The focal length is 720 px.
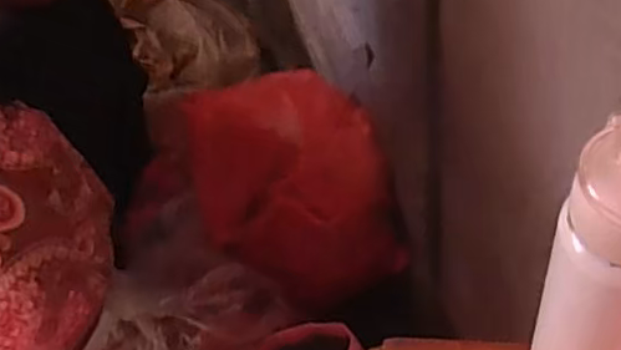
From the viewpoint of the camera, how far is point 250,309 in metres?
0.819

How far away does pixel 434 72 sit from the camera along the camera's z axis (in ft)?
1.993

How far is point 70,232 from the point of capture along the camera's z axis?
2.196 ft

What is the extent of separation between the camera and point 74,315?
25.46 inches

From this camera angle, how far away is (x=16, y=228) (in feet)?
1.992

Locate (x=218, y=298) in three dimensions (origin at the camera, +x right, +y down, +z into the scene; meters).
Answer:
(-0.099, 0.138, 0.832)

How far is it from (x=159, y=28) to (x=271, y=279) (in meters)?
0.589

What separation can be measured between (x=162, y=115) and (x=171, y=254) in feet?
0.598

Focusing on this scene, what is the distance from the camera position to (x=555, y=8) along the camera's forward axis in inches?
15.41

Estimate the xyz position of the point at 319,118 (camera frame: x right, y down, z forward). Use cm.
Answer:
(1.4, -6.8, 89.3)

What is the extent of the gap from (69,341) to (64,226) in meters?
0.101

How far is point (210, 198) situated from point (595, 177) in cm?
63.2

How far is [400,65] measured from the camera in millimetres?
683

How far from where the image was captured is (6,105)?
2.235ft

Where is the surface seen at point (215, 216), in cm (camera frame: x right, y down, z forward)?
(-10.8, 4.9, 88.7)

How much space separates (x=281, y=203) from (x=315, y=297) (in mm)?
129

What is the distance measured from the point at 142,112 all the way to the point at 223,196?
16.3 cm

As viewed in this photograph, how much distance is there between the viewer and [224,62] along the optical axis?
1.195 metres
